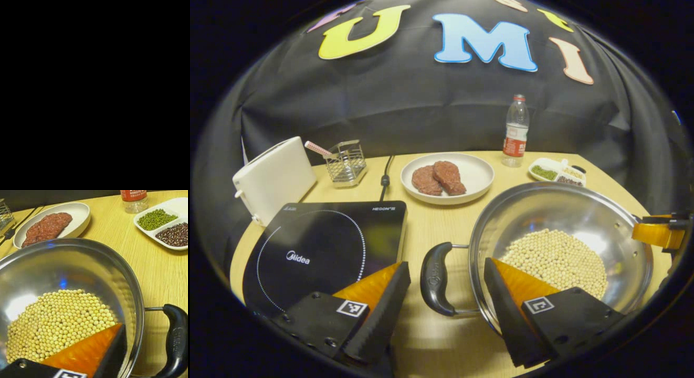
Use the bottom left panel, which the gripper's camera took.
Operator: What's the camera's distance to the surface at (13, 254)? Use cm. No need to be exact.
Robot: 29
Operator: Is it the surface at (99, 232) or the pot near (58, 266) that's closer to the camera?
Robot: pot near (58, 266)
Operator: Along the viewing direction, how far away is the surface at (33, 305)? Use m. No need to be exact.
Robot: 0.29
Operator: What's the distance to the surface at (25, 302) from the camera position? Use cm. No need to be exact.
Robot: 30
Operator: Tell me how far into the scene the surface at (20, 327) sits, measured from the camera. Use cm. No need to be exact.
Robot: 28
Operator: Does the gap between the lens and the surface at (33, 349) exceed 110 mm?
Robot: Yep
